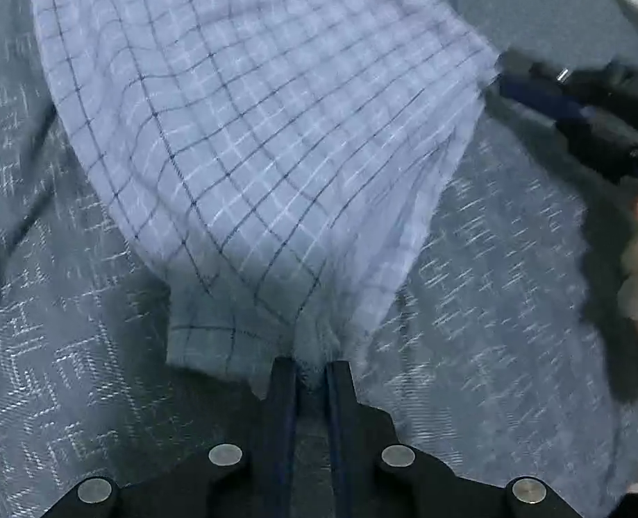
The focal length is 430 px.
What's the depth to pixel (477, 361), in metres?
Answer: approx. 0.190 metres
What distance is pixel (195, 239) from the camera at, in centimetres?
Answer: approx. 15.0 centimetres
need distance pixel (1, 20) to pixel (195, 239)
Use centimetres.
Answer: approx. 14.9 centimetres
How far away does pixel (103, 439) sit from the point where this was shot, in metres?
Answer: approx. 0.131 metres
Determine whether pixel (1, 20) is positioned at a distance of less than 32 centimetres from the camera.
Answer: yes
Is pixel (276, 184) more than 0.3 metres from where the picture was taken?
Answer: no
